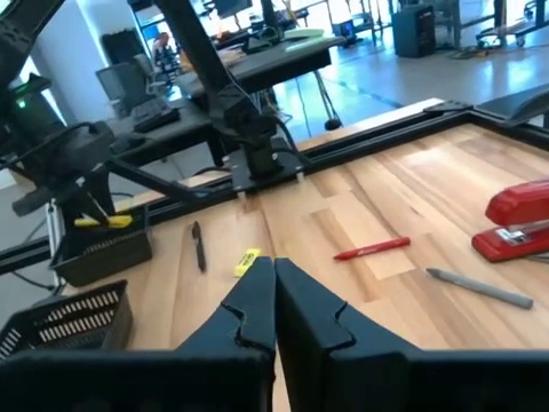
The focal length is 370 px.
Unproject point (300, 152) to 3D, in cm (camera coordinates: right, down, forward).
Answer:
(4.7, -10.1, 71.7)

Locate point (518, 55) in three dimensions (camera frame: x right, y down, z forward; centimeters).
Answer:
(215.5, -133.5, 348.3)

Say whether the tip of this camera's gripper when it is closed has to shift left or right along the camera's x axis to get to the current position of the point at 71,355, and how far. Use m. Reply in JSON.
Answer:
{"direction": "left", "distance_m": 0.019}

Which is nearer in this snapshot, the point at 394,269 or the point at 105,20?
the point at 394,269

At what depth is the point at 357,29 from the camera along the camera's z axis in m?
5.218

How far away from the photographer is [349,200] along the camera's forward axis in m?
0.554

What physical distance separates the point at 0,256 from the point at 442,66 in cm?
413.4

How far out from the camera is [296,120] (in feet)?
10.825

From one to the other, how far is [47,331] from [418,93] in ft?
11.354

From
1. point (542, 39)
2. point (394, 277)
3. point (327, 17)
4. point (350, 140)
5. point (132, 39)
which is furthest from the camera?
point (327, 17)

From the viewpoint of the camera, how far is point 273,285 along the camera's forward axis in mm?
86

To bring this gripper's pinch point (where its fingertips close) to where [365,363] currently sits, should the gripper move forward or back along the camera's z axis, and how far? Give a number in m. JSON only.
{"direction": "back", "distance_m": 0.060}

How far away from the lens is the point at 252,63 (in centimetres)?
111.6

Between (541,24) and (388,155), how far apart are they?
413.6 centimetres

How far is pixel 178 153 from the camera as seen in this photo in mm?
1061

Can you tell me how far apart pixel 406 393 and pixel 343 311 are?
0.107 ft

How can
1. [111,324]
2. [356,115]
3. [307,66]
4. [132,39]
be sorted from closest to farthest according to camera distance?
[111,324]
[307,66]
[356,115]
[132,39]

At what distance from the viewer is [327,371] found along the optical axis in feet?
0.202

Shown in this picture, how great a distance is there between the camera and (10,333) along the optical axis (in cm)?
41.1

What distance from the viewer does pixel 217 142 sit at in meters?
1.079

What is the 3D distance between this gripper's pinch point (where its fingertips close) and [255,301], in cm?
3.5

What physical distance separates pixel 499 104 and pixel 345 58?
10.580 feet

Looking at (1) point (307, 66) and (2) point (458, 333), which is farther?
(1) point (307, 66)

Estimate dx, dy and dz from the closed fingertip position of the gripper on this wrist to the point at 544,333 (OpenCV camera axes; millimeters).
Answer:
(206, 79, 192)

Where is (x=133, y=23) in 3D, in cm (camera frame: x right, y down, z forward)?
(-172.0, -222.2, 436.3)

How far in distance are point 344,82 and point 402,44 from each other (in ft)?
2.623

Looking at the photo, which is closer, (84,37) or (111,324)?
(111,324)
